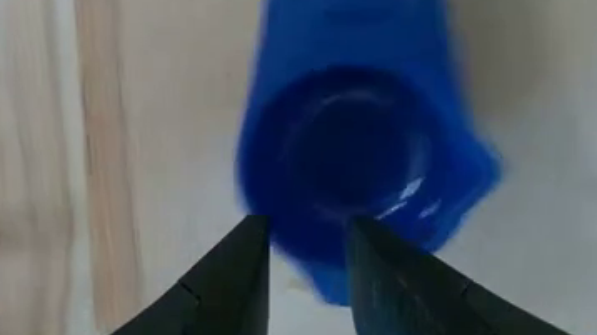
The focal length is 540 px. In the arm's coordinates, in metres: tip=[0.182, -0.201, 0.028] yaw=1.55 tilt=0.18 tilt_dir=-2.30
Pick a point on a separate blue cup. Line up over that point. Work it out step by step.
Separate blue cup: pixel (357, 159)
Where the gripper would land: (318, 199)
Offset right in the image ≈ 0.010 m
Offset up in the image ≈ 0.010 m
Image right, in the arm's axes = (cos(yaw), sin(yaw)) = (cos(1.55), sin(1.55)) = (0.021, 1.000)
Image up, in the arm's axes = (-sin(yaw), cos(yaw)) = (-1.000, 0.021)
Move = offset right × image right + offset up × image up = 0.010 × (0.021, 1.000) + 0.010 × (-1.000, 0.021) = (-0.010, 0.010) m
New position = tip + move = (0.182, -0.201) + (-0.010, 0.010) = (0.172, -0.191) m
Distance to move = √((-0.010)² + 0.010²) = 0.014 m
Already lined up (within 0.02 m)? 0.014 < 0.02, so yes
